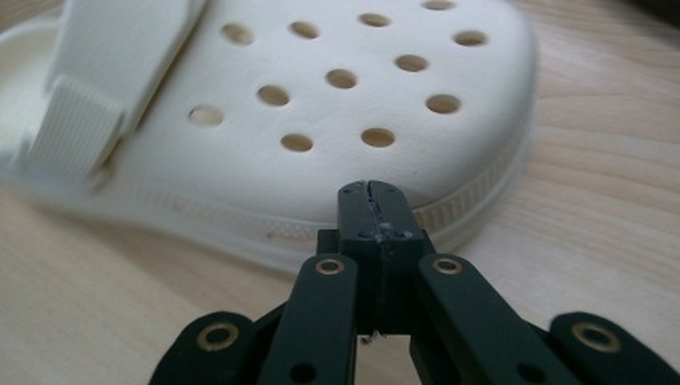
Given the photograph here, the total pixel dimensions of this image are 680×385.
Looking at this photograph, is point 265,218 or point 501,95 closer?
point 265,218

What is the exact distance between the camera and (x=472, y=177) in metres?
0.139

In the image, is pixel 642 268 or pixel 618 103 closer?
pixel 642 268

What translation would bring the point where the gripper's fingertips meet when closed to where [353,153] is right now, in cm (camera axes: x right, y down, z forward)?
(-0.3, -2.2, 2.8)

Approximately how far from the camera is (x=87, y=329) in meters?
0.159

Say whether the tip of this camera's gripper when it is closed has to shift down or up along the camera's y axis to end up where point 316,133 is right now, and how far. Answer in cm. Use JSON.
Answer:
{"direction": "up", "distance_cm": 3.1}

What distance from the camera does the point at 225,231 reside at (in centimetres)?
15.1

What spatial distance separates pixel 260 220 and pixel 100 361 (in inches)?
3.90

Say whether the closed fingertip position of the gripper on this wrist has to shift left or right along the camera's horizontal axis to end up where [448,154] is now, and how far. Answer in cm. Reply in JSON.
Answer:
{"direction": "right", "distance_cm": 3.3}

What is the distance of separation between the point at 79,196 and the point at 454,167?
174 mm

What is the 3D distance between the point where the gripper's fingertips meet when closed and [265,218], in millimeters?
43

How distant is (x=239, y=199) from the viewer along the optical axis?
0.449 ft

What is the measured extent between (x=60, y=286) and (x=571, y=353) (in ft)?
0.686

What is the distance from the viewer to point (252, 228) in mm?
139

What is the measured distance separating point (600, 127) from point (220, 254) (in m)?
0.185

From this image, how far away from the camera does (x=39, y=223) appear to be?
0.187 metres

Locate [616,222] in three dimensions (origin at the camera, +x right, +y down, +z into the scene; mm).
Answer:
(113, 12, 141)

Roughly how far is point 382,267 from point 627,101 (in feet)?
0.528

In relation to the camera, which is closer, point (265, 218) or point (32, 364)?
point (265, 218)

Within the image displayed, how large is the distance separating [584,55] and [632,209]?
82 mm

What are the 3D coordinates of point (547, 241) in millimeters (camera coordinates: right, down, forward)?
(86, 20, 143)

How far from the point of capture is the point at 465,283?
6.7 cm

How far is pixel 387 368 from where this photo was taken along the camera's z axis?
0.130 meters

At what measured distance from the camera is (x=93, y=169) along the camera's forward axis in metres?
0.160

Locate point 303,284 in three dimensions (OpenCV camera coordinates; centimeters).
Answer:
(-0.7, 1.8, 6.7)
